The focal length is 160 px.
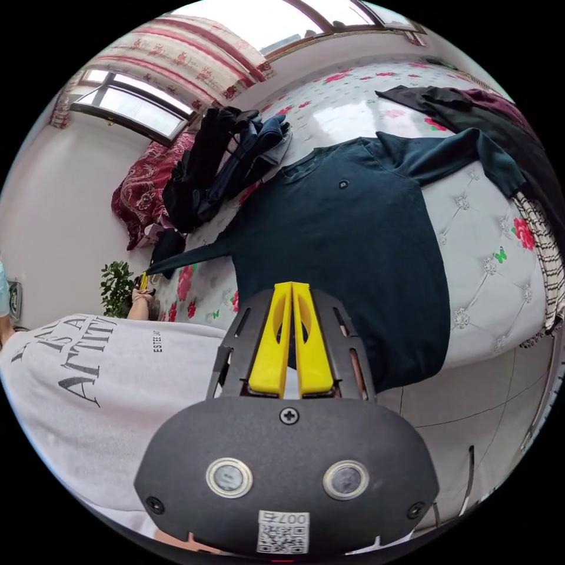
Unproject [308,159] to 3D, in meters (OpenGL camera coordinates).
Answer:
(0.085, 0.431, -0.451)

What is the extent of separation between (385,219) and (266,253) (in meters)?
0.304

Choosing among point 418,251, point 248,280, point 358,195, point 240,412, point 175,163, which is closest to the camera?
point 240,412

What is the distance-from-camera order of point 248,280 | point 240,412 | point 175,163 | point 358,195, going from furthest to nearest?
point 175,163
point 248,280
point 358,195
point 240,412

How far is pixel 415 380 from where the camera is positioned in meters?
0.202

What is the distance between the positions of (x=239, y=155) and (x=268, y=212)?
271mm

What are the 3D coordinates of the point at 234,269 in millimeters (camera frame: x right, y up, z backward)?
(-164, 66, -545)

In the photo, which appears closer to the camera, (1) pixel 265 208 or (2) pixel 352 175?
(2) pixel 352 175

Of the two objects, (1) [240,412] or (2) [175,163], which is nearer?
(1) [240,412]

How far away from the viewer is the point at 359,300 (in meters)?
0.278

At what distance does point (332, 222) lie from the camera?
346 millimetres

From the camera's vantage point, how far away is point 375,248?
11.01 inches

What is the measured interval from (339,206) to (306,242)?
116 millimetres

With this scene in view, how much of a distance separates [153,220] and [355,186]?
1.435m

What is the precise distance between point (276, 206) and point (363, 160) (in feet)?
0.942

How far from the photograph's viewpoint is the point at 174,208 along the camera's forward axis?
677mm

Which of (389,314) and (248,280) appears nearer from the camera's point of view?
(389,314)

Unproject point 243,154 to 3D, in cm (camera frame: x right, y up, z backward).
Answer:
(-14.1, 48.7, -47.4)

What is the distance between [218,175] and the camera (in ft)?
1.771

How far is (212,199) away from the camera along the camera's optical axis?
641mm

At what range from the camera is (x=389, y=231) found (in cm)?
26.8

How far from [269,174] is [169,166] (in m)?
1.220

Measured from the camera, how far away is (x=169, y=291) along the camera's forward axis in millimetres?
923
